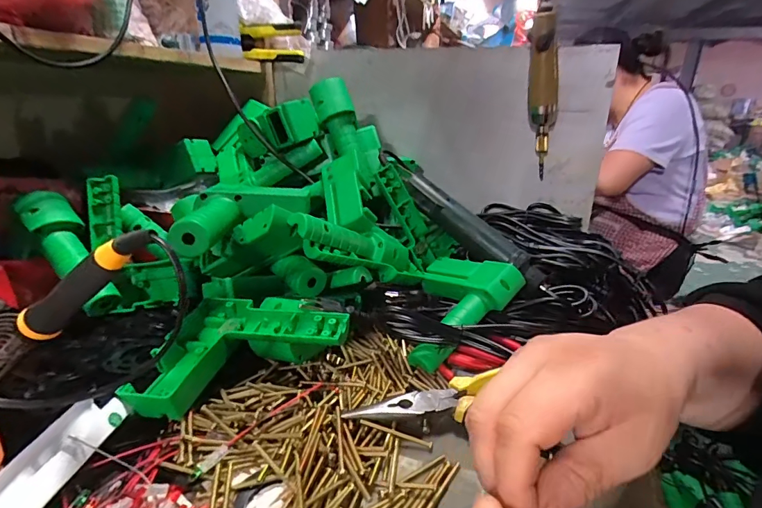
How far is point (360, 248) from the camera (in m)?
0.421
